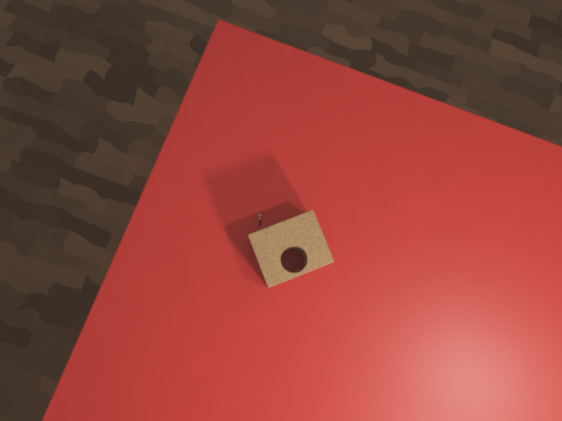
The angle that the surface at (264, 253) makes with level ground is 0 degrees.
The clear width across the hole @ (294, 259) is 42 mm.
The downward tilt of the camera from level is 80 degrees.
